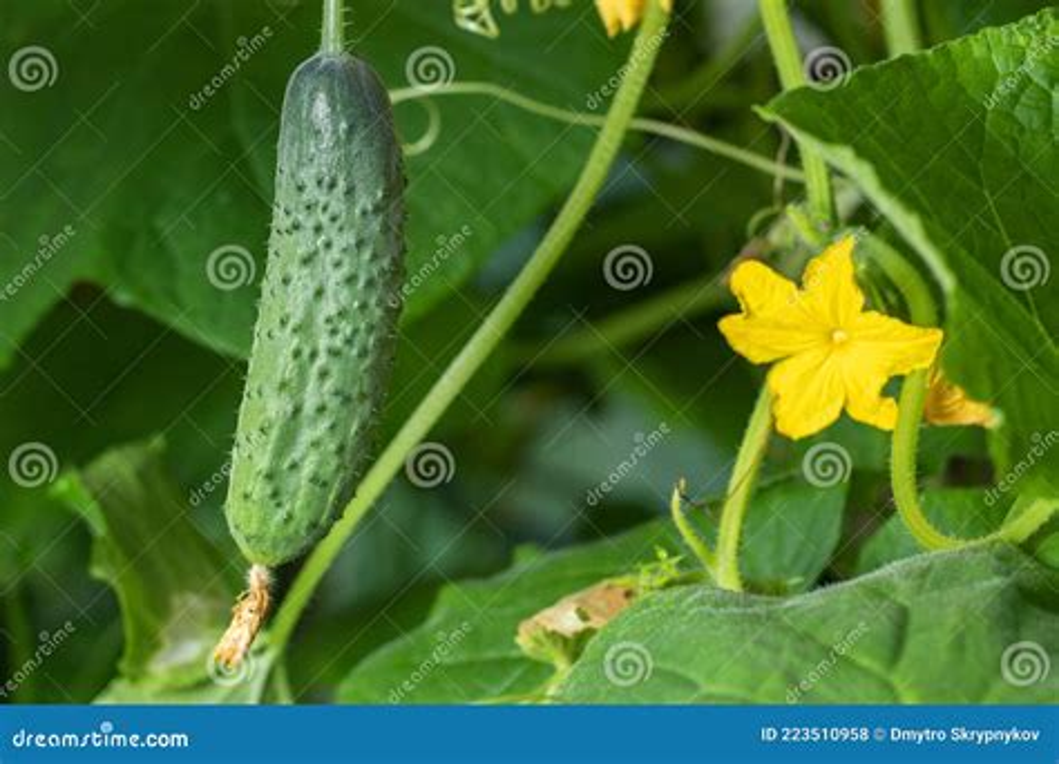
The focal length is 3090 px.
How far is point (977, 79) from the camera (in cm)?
62.6
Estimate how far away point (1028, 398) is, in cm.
63.1
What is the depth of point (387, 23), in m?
0.744
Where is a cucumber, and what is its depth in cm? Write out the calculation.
Pixel: (320, 309)
Opposite edges: (284, 559), (334, 5)
Size in the image = √((334 - 284)² + (559 - 5)²) = 556 px
Actual size ≈ 11.6 cm
Distance from the camera = focal length · actual size / size in the image = 3090 · 11.6 / 556 = 64.5 cm
